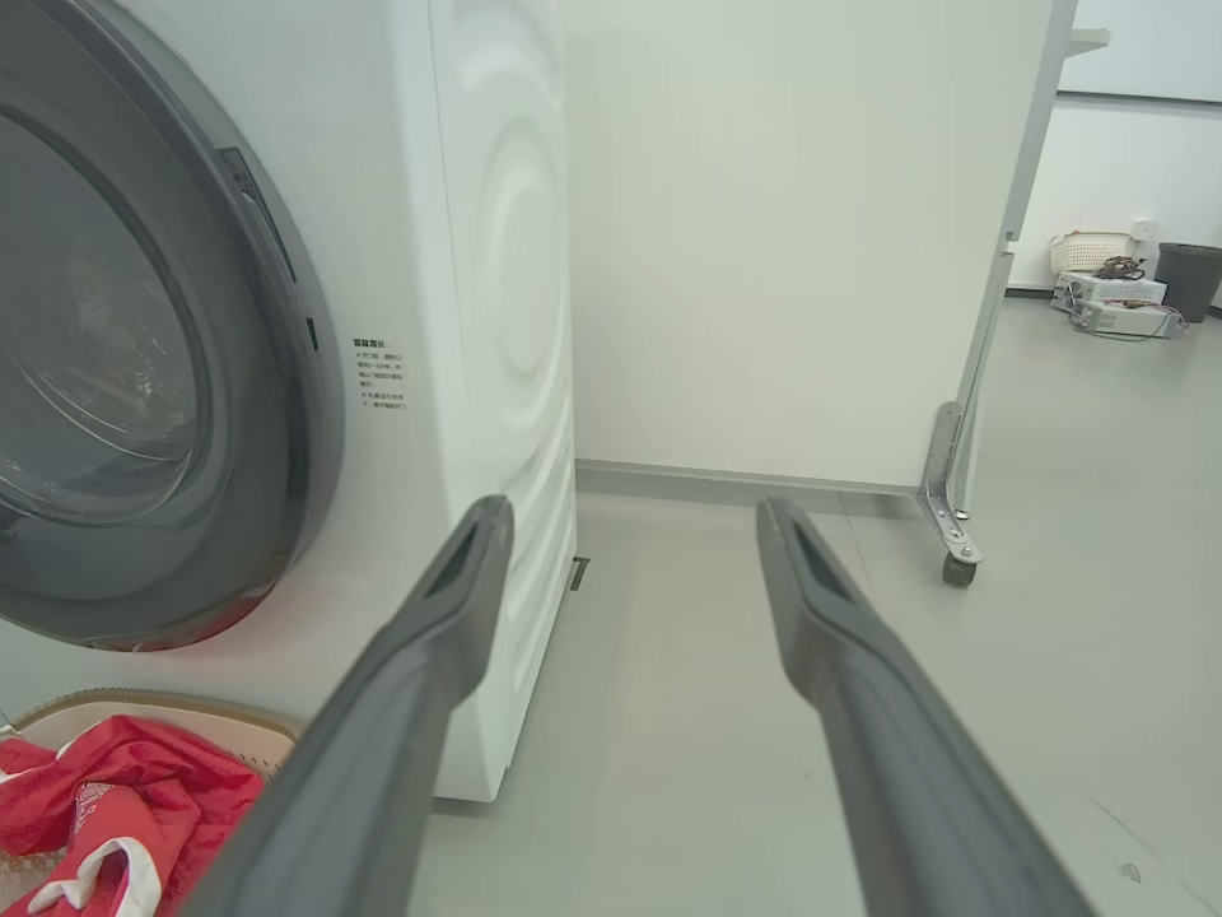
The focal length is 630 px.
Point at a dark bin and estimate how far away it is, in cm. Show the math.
Pixel: (1195, 273)
Edges: (1154, 276), (1218, 287)
Span in the image = √((1218 − 1154)² + (287 − 276)²) = 65 px
True span ≈ 21.4 cm
Depth = focal length × true span ÷ span in the image = 630 × 21.4 ÷ 65 = 207.4 cm
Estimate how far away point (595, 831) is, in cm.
54.5
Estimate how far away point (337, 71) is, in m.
0.299
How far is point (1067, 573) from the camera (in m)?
0.849
